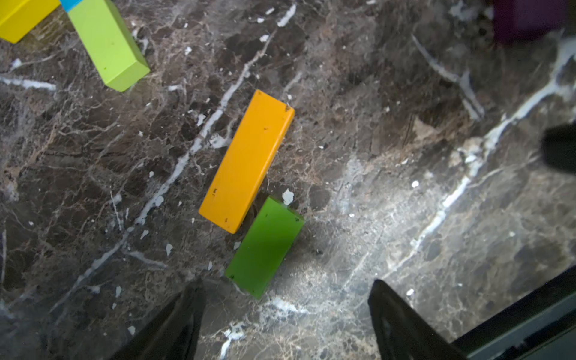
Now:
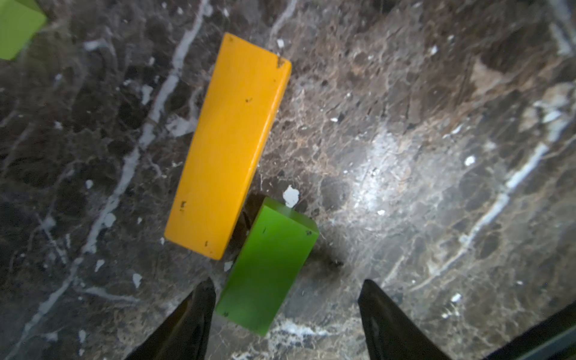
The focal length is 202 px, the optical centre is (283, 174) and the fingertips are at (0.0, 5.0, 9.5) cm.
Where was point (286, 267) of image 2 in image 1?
[279, 245]
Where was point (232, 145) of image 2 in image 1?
[252, 155]
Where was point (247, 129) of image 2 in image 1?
[262, 146]
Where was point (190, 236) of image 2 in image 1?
[216, 214]
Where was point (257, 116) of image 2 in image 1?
[270, 139]
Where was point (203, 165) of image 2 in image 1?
[231, 167]
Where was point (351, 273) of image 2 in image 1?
[328, 261]
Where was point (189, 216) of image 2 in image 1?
[217, 200]
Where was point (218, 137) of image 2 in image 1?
[244, 149]
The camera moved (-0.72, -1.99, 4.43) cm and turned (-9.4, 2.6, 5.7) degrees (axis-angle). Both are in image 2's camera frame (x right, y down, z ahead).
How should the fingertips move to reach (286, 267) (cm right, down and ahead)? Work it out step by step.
In image 1: (279, 245)
Lens distortion: small
Corrected for the turn = (279, 245) rotated by (9.4, -2.6, -5.7) degrees = (275, 210)
Disparity in y = 210 − 267 = -57 px
Pixels from centre = 210 − 174 = 36 px
Depth = (focal length × move down − pixels from centre × move ahead) / disparity = (202 × (-1.99) − 36 × 4.43) / (-57) = (-401.98 − 159.48) / (-57) = -561.46 / (-57) = 9.9 cm
Right of the camera ≈ 0.2 cm
Down from the camera ≈ 4.3 cm
Offset = (right, down, depth) − fingertips = (0.2, 4.3, 9.9) − (0.0, 5.0, 9.5) = (0.2, -0.7, 0.4) cm
If I closed now, would that point be between the fingertips? maybe
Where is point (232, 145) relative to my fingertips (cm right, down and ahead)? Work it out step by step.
In image 1: (252, 155)
Lens distortion: small
Corrected for the turn = (252, 155) rotated by (9.4, -2.6, -5.7) degrees = (238, 124)
Disparity in y = 124 − 145 = -21 px
Pixels from centre = 124 − 174 = -50 px
Depth = (focal length × move down − pixels from centre × move ahead) / disparity = (202 × (-1.99) − (-50) × 4.43) / (-21) = (-401.98 − (-221.5)) / (-21) = -180.48 / (-21) = 8.6 cm
Right of the camera = (x − centre x) × depth / focal length = (232 − 283) × 8.6 / 202 = -2.2 cm
Down from the camera = (y − centre y) × depth / focal length = (145 − 174) × 8.6 / 202 = -1.2 cm
Offset = (right, down, depth) − fingertips = (-2.2, -1.2, 8.6) − (0.0, 5.0, 9.5) = (-2.2, -6.2, -0.9) cm
If I closed now, would that point be between the fingertips? no
